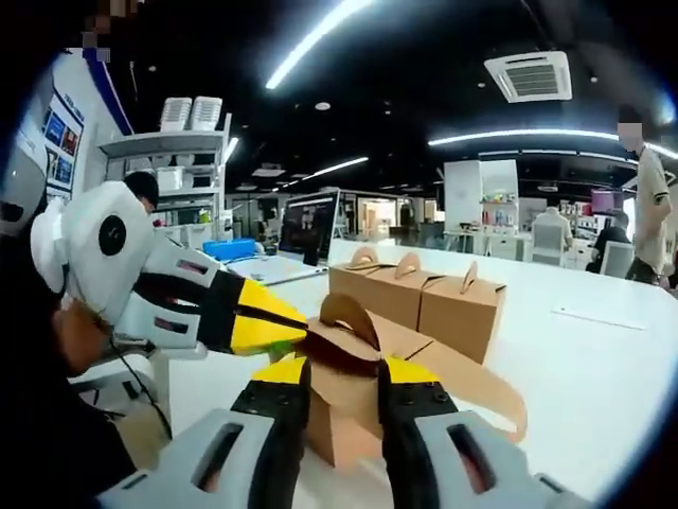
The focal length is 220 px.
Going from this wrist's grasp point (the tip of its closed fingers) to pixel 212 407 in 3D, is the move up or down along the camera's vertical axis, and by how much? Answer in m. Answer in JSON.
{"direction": "down", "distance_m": 0.093}

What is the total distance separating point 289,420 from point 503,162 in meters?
4.502

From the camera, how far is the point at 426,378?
0.266 feet

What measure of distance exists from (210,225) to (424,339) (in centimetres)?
220.2

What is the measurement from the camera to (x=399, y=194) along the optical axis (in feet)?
16.975

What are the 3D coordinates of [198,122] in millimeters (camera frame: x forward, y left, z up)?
(1576, 1450, 1333)

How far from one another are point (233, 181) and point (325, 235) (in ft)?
18.316

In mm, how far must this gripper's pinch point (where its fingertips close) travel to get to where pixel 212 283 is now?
108

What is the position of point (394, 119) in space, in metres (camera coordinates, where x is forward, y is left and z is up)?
(3.111, -0.830, 2.247)

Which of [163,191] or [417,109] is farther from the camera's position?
[417,109]

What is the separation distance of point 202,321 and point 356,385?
0.101 metres

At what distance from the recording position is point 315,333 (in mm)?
149

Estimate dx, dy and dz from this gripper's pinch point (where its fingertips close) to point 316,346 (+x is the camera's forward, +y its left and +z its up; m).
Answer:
(0.014, 0.030, -0.005)

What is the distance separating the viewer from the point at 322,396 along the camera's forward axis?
101 millimetres

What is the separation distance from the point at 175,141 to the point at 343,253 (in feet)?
6.906

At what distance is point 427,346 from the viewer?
0.142m

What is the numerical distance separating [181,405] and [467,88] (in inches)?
128.58

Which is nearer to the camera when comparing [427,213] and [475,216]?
[475,216]

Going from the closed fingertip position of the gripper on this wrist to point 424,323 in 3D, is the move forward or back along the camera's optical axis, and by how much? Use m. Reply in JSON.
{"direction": "forward", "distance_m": 0.133}

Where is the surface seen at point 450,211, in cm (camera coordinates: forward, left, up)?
(466.0, -245.4, 102.5)

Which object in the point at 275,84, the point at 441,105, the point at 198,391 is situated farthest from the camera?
the point at 441,105

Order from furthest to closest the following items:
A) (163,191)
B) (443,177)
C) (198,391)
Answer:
(443,177) → (163,191) → (198,391)

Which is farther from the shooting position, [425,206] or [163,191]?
[425,206]

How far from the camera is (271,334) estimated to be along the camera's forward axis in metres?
0.131

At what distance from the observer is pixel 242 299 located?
13.7cm

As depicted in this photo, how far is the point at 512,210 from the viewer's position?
9.520 ft

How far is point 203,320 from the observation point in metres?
0.117
